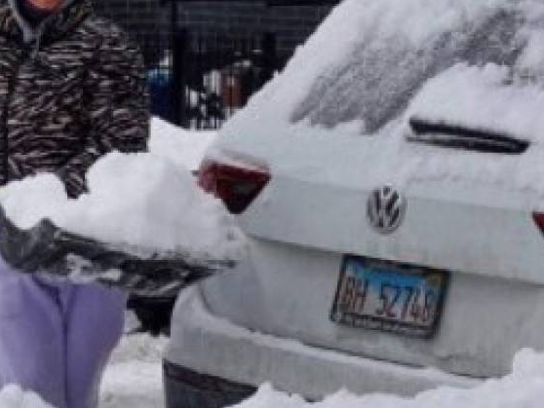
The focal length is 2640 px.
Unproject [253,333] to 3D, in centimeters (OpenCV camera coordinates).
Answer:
(-4, 32, 644)

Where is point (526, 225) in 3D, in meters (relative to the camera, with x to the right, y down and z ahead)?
(0.57, 0.05, 5.88)

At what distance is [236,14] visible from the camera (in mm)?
26223

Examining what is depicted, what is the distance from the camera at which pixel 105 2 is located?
85.9 feet

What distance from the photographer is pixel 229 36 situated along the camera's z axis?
25.8m

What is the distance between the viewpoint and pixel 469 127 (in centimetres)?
608

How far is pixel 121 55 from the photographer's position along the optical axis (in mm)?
7209

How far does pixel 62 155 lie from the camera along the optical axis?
7.14 metres

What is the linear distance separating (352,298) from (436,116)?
47cm

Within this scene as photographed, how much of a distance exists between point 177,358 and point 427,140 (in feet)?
3.24

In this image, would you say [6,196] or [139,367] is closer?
[6,196]

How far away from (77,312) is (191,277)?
3.15 ft

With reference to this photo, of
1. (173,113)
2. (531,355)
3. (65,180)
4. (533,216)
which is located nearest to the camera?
(531,355)

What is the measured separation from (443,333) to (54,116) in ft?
5.17

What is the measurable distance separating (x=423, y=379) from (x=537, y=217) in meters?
0.46

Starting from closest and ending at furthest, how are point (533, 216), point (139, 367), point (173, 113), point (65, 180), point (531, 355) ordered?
point (531, 355) < point (533, 216) < point (65, 180) < point (139, 367) < point (173, 113)

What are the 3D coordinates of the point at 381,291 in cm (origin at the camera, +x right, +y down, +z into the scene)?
(25, 20, 614)

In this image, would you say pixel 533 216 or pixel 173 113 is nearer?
pixel 533 216

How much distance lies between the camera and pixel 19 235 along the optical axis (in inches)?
247

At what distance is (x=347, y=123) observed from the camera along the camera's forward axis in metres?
6.39

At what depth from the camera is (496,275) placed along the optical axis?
5.93 metres

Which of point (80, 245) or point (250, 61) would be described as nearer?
point (80, 245)

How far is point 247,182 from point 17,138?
0.90 metres
